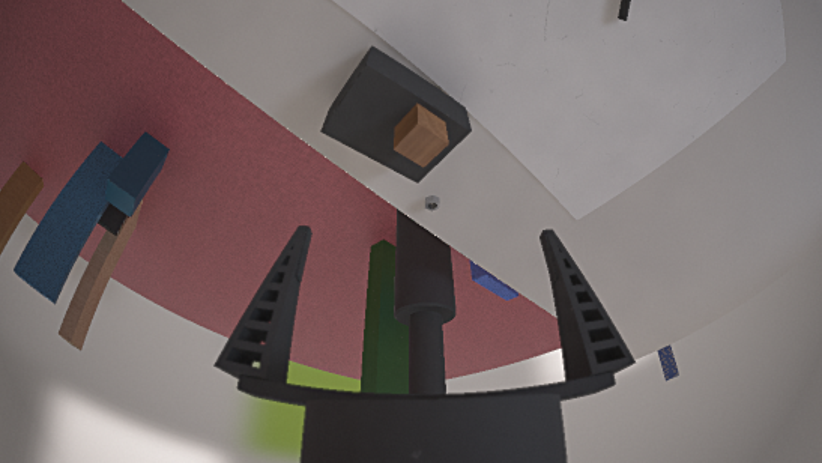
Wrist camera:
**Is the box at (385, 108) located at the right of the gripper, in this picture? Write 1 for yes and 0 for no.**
0

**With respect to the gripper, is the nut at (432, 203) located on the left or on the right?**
right

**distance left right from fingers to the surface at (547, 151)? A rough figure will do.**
4 inches right

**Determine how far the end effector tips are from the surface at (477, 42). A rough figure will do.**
approx. 5 inches

